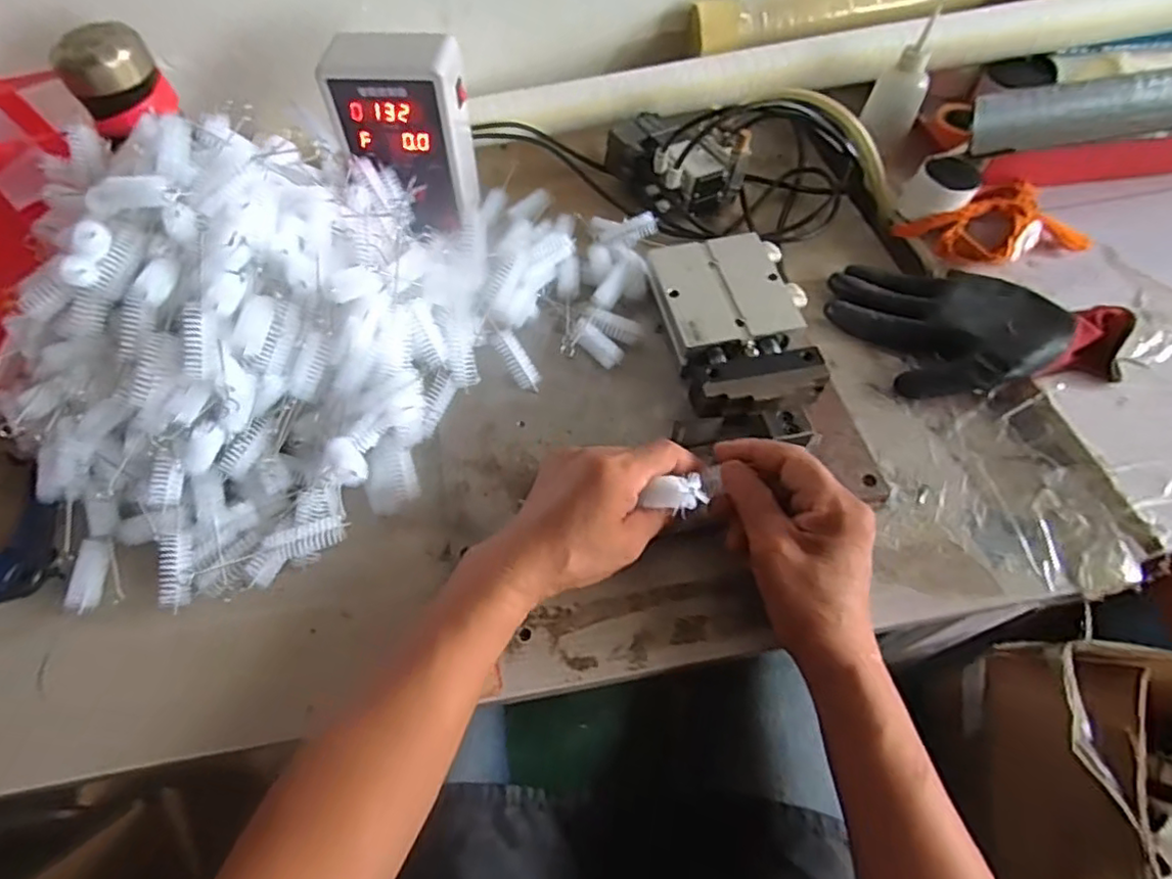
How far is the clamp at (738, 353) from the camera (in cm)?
50.3
